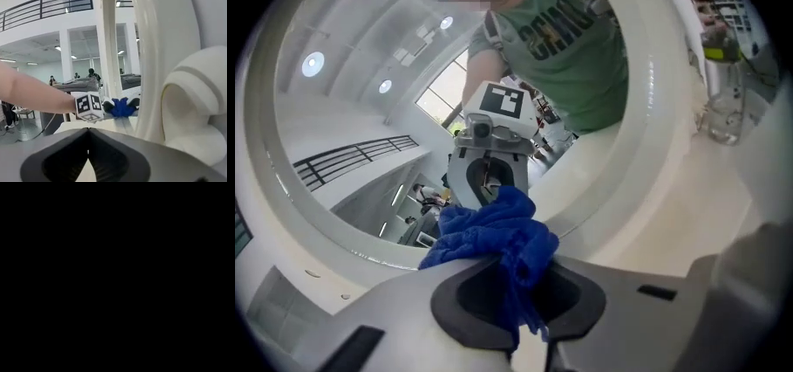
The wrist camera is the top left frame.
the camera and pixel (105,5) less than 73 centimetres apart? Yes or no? Yes.
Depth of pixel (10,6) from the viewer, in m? Estimated at 1.700 metres.
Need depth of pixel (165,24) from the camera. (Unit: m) About 0.087 metres from the camera.
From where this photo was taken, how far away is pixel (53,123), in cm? That's 95.8 centimetres.
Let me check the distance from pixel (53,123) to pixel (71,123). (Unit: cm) 27.2 centimetres or so.
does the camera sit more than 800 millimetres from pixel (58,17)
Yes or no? Yes.
